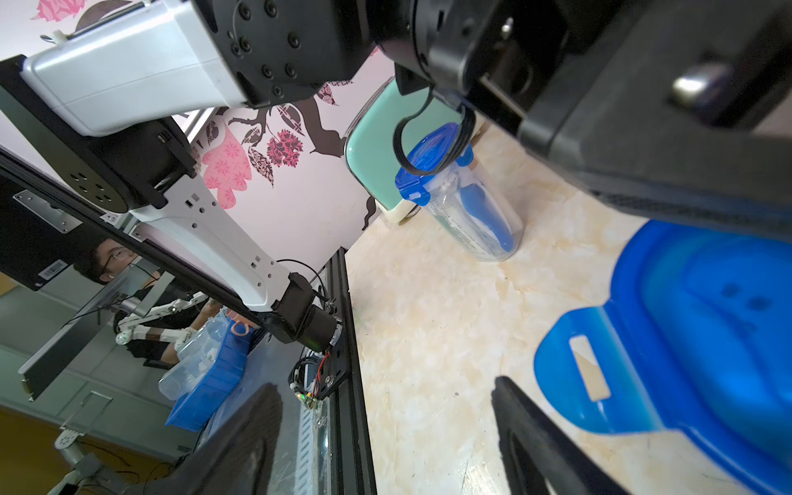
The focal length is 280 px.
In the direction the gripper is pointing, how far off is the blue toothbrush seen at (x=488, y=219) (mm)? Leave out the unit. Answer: 216
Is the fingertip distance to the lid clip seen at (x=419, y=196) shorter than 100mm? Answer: No
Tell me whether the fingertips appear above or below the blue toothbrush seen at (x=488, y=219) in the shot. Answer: Below
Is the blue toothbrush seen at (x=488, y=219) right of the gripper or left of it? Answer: right
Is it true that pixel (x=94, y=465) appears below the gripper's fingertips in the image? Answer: Yes
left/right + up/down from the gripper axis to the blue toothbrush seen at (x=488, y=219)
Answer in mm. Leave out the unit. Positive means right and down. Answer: 108, 29
